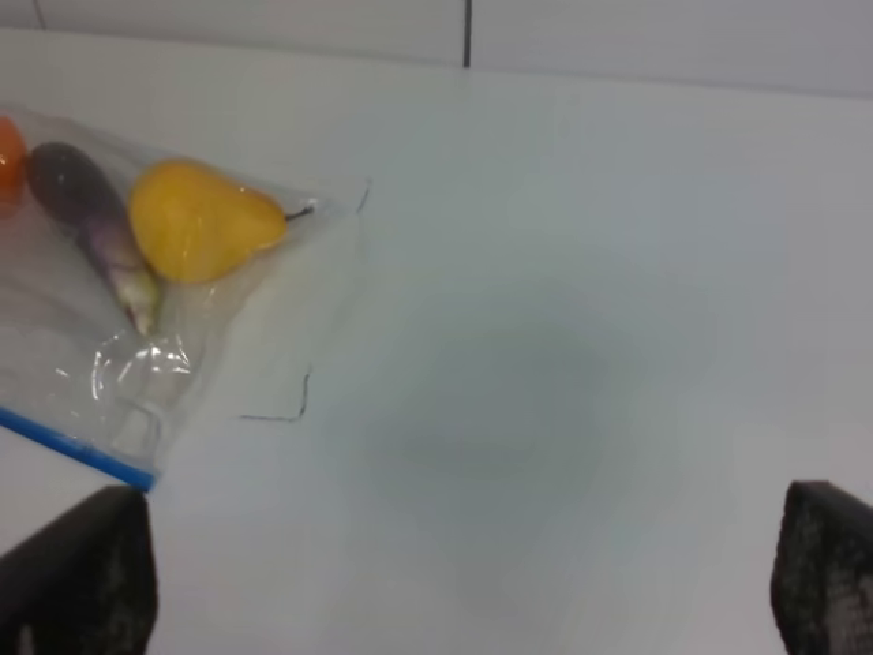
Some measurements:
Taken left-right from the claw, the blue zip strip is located 0.217 m left.
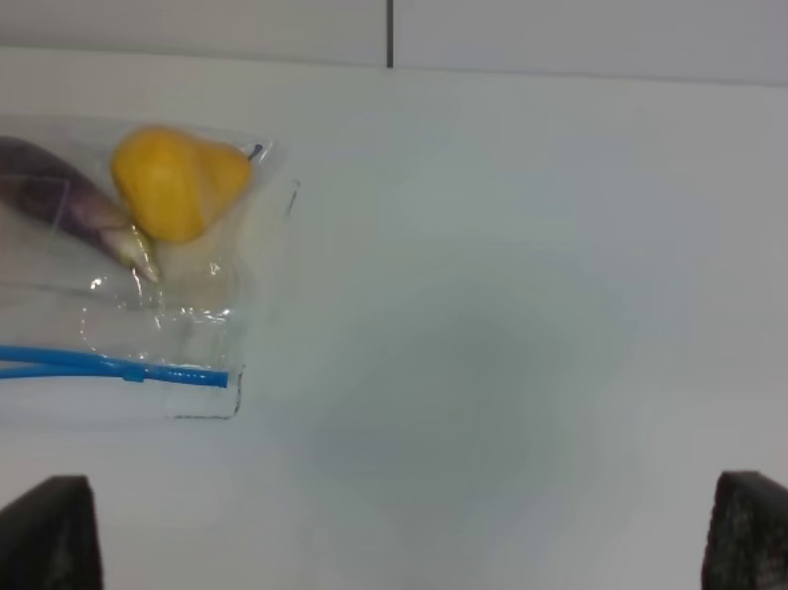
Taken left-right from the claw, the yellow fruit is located 0.115 m left.
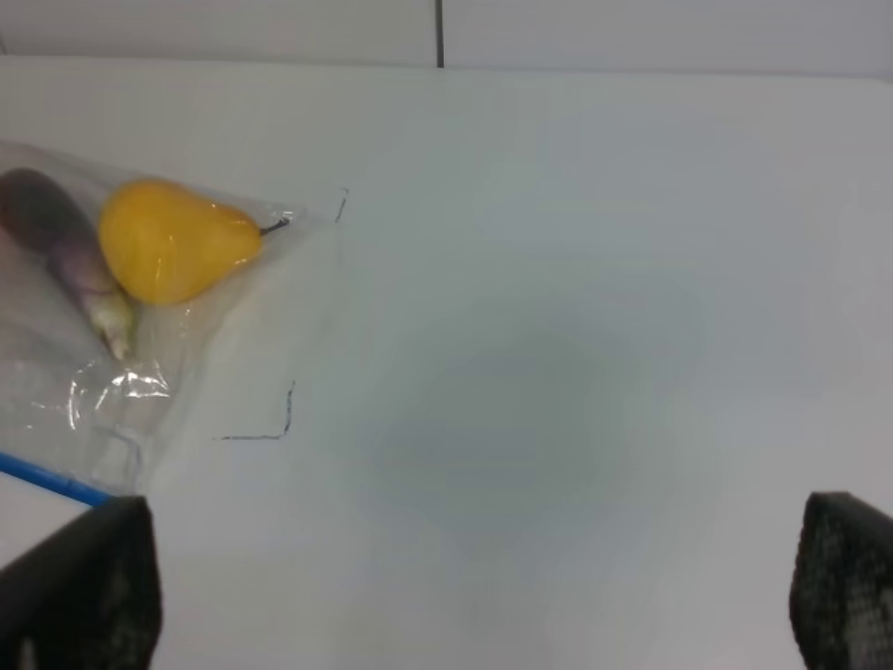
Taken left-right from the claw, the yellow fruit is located 0.157 m left.
